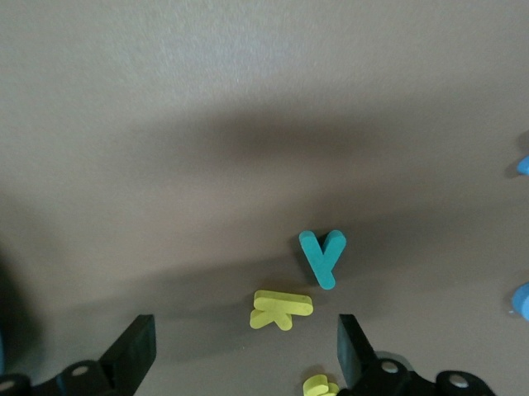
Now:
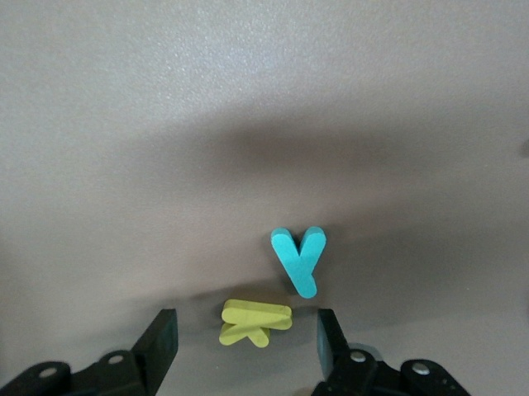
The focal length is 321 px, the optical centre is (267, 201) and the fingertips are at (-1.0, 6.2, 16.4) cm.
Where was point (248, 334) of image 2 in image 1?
[275, 319]
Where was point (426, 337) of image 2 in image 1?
[435, 327]
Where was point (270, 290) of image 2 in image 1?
[292, 279]
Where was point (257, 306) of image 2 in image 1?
[283, 296]
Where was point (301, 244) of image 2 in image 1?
[324, 244]
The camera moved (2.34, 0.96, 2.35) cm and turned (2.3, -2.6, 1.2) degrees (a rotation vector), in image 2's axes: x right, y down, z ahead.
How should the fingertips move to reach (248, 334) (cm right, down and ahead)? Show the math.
In image 1: (275, 319)
Lens distortion: small
Without the rotation = (275, 319) rotated by (-2.3, 2.6, -1.2) degrees = (292, 334)
Parallax in x = 292 − 248 = 44 px
Pixels from centre = 292 − 267 = 25 px
Depth = (focal length × move right − pixels from centre × move ahead) / parallax = (321 × 2.34 − 25 × 2.35) / 44 = (751.14 − 58.75) / 44 = 692.39 / 44 = 15.7 cm
Right of the camera = (x − centre x) × depth / focal length = (248 − 267) × 15.7 / 321 = -0.9 cm
Down from the camera = (y − centre y) × depth / focal length = (334 − 201) × 15.7 / 321 = 6.5 cm
From the fingertips = (right, down, depth) − fingertips = (-0.9, 6.5, 15.7) − (-1.0, 6.2, 16.4) = (0.1, 0.3, -0.7) cm
Between the fingers? yes
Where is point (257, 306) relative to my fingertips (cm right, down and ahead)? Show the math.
In image 1: (283, 296)
Lens distortion: small
Without the rotation = (283, 296) rotated by (-2.3, 2.6, -1.2) degrees = (300, 310)
Parallax in x = 300 − 257 = 43 px
Pixels from centre = 300 − 267 = 33 px
Depth = (focal length × move right − pixels from centre × move ahead) / parallax = (321 × 2.34 − 33 × 2.35) / 43 = (751.14 − 77.55) / 43 = 673.59 / 43 = 15.7 cm
Right of the camera = (x − centre x) × depth / focal length = (257 − 267) × 15.7 / 321 = -0.5 cm
Down from the camera = (y − centre y) × depth / focal length = (306 − 201) × 15.7 / 321 = 5.1 cm
From the fingertips = (right, down, depth) − fingertips = (-0.5, 5.1, 15.7) − (-1.0, 6.2, 16.4) = (0.5, -1.1, -0.7) cm
Between the fingers? maybe
